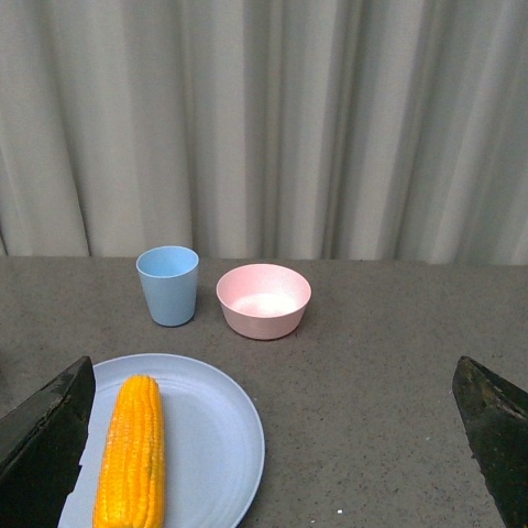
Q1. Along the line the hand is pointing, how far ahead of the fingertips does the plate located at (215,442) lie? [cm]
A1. Approx. 19.3 centimeters.

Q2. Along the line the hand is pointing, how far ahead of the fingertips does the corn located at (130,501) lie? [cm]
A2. Approx. 11.0 centimeters.

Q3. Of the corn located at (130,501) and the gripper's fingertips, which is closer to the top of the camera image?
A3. The gripper's fingertips are nearer the top of the camera image than the corn located at (130,501).

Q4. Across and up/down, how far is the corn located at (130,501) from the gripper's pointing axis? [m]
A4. Shift 0.079 meters left and 0.230 meters down.

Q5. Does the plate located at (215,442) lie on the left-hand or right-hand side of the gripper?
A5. It's left for the plate located at (215,442).

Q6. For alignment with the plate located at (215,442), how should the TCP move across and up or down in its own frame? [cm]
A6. You'd move 2.2 centimeters left and 27.1 centimeters down.

